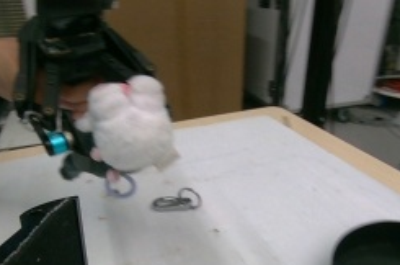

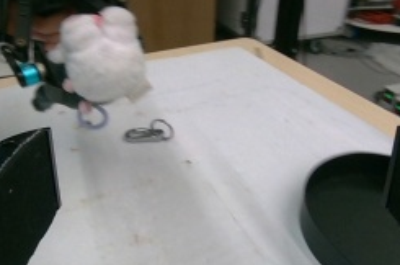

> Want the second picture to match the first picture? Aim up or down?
up
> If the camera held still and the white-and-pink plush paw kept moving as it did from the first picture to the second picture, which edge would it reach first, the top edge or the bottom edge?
the top edge
